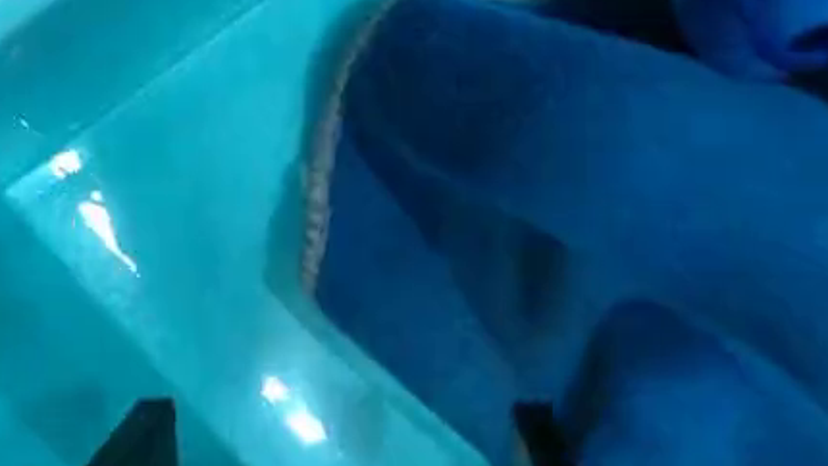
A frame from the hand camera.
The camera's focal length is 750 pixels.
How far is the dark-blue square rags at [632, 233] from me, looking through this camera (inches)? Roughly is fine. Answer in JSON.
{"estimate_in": 6}
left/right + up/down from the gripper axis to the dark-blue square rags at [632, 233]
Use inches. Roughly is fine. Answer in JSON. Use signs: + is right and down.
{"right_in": 2, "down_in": -2}
